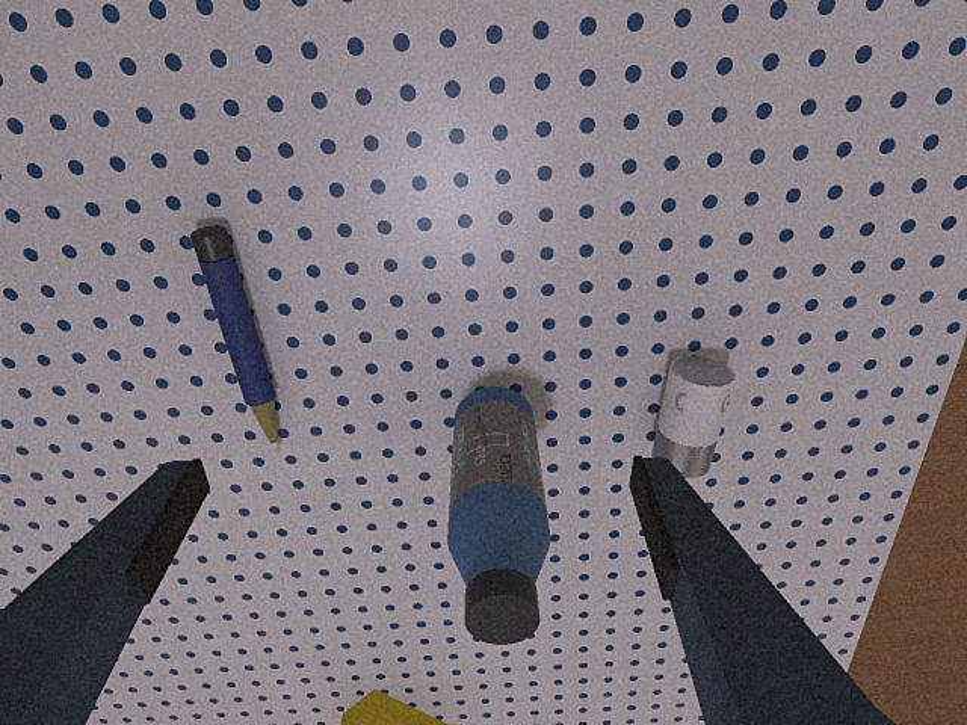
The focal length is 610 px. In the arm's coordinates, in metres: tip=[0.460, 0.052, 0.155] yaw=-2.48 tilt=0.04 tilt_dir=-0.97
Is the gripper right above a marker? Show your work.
Marker: pixel (237, 325)
Where the gripper would land: (458, 163)
Offset right in the image: about -0.114 m
Offset up in the image: about -0.076 m
Image right, in the arm's axes = (cos(yaw), sin(yaw)) = (cos(-2.48), sin(-2.48)) = (-0.789, -0.614)
Image up, in the arm's axes = (-sin(yaw), cos(yaw)) = (0.614, -0.789)
Move = offset right * image right + offset up * image up = -0.114 * (-0.789, -0.614) + (-0.076) * (0.614, -0.789) = (0.043, 0.130) m
New position = tip + move = (0.460, 0.052) + (0.043, 0.130) = (0.503, 0.182) m
Distance to move = sqrt(0.043^2 + 0.130^2) = 0.137 m
Lined up (within 0.02 m)? 0.137 >= 0.02, so no
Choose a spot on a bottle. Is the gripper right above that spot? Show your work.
Bottle: pixel (497, 514)
Where the gripper would land: (458, 163)
Offset right in the image: about 0.017 m
Offset up in the image: about -0.126 m
Image right, in the arm's axes = (cos(yaw), sin(yaw)) = (cos(-2.48), sin(-2.48)) = (-0.789, -0.614)
Image up, in the arm's axes = (-sin(yaw), cos(yaw)) = (0.614, -0.789)
Move = offset right * image right + offset up * image up = 0.017 * (-0.789, -0.614) + (-0.126) * (0.614, -0.789) = (-0.091, 0.089) m
New position = tip + move = (0.460, 0.052) + (-0.091, 0.089) = (0.369, 0.141) m
Distance to move = sqrt((-0.091)^2 + 0.089^2) = 0.127 m
Lined up (within 0.02 m)? 0.127 >= 0.02, so no
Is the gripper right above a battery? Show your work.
Battery: pixel (692, 413)
Where the gripper would land: (458, 163)
Offset right in the image: about 0.121 m
Offset up in the image: about -0.122 m
Image right, in the arm's axes = (cos(yaw), sin(yaw)) = (cos(-2.48), sin(-2.48)) = (-0.789, -0.614)
Image up, in the arm's axes = (-sin(yaw), cos(yaw)) = (0.614, -0.789)
Move = offset right * image right + offset up * image up = 0.121 * (-0.789, -0.614) + (-0.122) * (0.614, -0.789) = (-0.170, 0.022) m
New position = tip + move = (0.460, 0.052) + (-0.170, 0.022) = (0.290, 0.074) m
Distance to move = sqrt((-0.170)^2 + 0.022^2) = 0.171 m
Lined up (within 0.02 m)? 0.171 >= 0.02, so no
